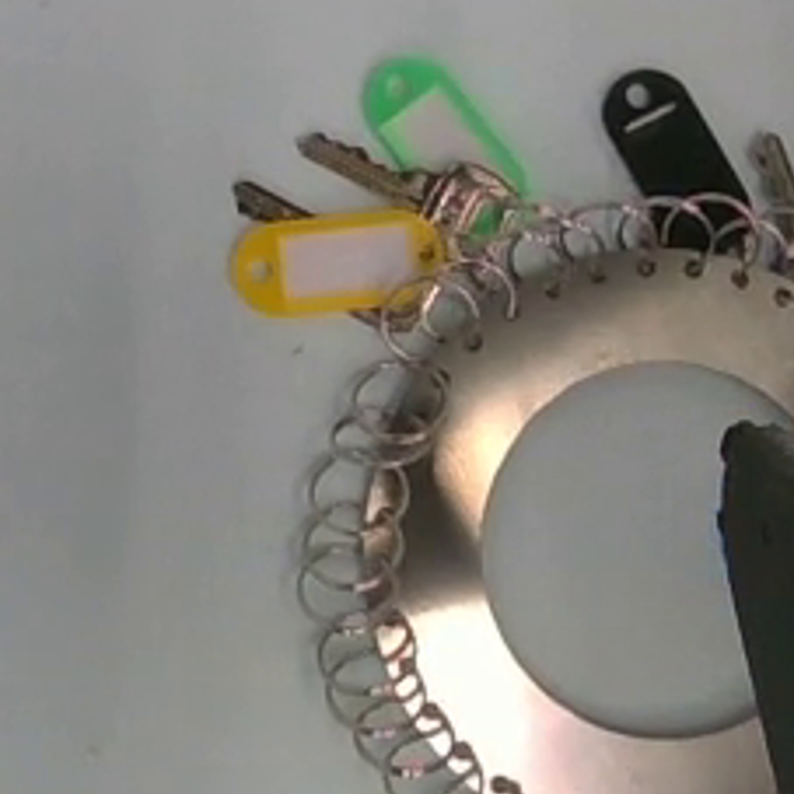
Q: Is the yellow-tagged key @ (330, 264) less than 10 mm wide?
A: no
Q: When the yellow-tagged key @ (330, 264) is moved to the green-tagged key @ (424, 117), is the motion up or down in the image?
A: up
